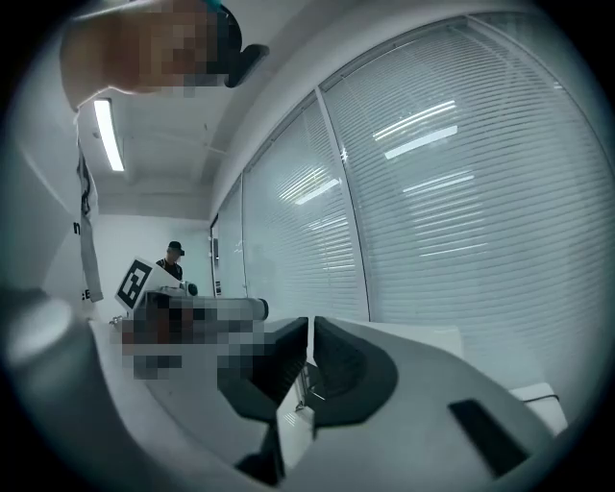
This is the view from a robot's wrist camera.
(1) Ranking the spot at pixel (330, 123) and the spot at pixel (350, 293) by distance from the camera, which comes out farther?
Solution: spot at pixel (330, 123)
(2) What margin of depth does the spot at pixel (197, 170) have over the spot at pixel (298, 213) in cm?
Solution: 147.0
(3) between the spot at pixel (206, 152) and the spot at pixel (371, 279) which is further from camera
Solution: spot at pixel (206, 152)
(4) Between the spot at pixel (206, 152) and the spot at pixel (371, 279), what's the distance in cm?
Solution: 300.1
